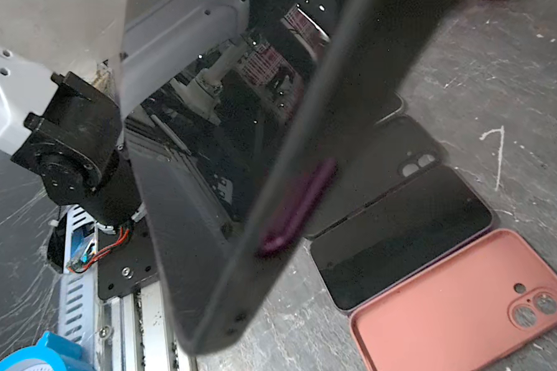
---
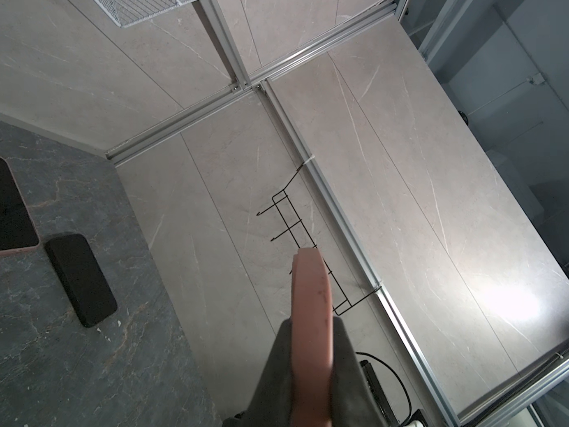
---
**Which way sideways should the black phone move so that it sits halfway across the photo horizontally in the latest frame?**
right

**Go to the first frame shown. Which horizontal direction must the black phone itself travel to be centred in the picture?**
left

